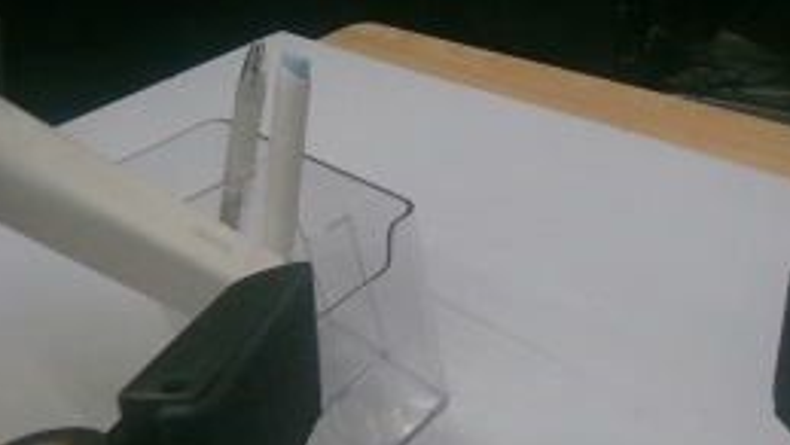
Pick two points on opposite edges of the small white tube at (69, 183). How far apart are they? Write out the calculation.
Real size: about 2.3 cm
Endpoints: (36, 240), (88, 151)
Apparent size = sqrt((88 - 36)^2 + (240 - 151)^2) = 103 px
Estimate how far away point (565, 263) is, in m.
0.352
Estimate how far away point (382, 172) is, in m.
0.441
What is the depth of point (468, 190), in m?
0.415
